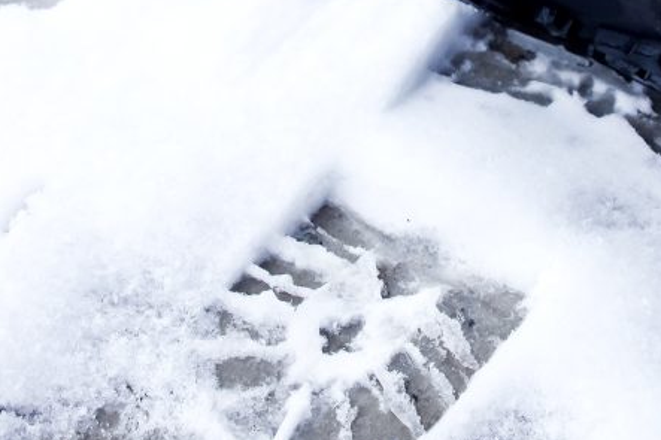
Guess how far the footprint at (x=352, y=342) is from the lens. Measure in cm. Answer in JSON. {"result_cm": 49.4}
